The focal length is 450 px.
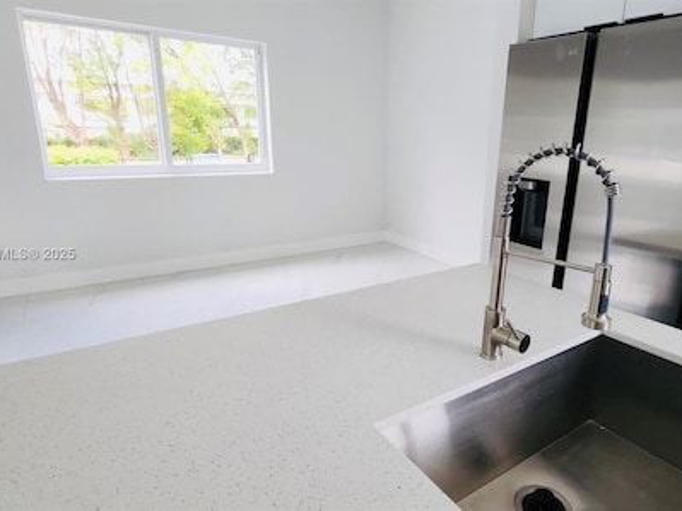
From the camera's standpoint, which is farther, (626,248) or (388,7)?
(388,7)

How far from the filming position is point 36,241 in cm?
384

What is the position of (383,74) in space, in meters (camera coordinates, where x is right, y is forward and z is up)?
(0.49, 4.86, 1.98)

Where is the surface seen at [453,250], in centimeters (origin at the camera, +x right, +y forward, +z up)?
(114, 431, 5)

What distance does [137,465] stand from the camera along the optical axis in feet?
2.23

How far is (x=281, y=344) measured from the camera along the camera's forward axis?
3.37 ft

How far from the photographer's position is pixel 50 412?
81 centimetres

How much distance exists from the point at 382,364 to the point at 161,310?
289 cm

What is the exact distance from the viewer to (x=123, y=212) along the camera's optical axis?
13.3 ft

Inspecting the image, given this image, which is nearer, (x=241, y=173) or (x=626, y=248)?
(x=626, y=248)

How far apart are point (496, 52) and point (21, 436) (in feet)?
12.2

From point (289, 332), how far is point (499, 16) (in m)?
3.32

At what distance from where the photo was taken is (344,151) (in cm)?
487

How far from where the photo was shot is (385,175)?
16.9 ft

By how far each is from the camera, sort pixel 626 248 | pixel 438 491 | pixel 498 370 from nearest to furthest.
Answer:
1. pixel 438 491
2. pixel 498 370
3. pixel 626 248

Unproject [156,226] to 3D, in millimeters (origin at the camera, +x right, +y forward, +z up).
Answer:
(-1590, 4214, 257)

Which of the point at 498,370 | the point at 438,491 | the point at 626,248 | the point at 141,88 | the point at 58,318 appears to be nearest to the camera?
the point at 438,491

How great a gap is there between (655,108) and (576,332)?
4.04ft

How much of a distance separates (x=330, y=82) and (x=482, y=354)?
422 cm

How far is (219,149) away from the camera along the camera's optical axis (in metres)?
4.43

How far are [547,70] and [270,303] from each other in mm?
2477

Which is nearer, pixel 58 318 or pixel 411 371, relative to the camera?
pixel 411 371

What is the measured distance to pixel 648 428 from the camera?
954 millimetres
